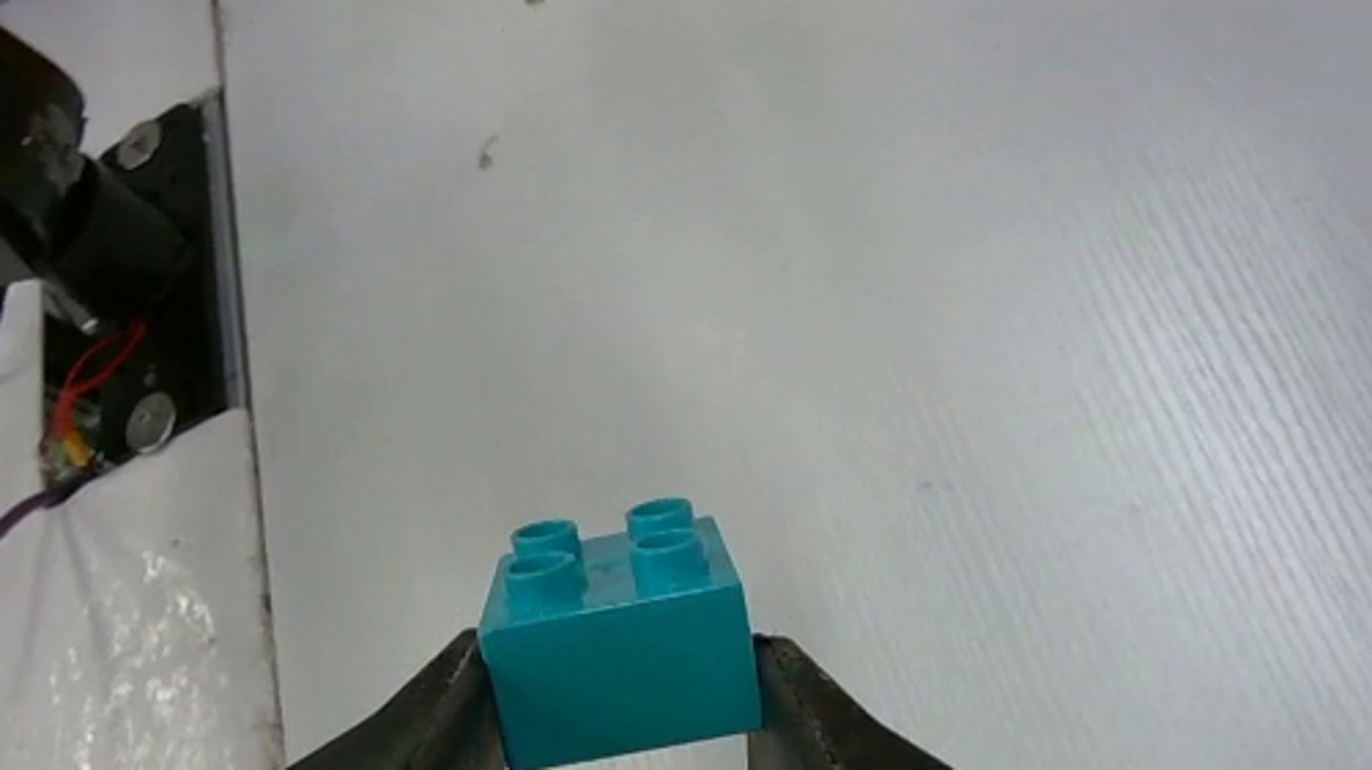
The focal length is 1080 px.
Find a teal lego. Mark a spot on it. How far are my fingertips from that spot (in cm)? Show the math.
Where the fingertips would meet: at (626, 657), depth ≈ 14.9 cm
Teal lego: at (614, 639), depth ≈ 12.7 cm
Ahead = object depth - fingertip depth = 12.7 - 14.9 = -2.2 cm
Right of the fingertips ≈ -0.1 cm
Down from the fingertips ≈ -0.5 cm
Distance = √(ahead² + right² + down²) = √((-2.2)² + (-0.1)² + (-0.5)²) = 2.3 cm
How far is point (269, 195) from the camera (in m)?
0.53
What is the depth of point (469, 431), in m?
0.43
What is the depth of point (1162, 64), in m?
0.36
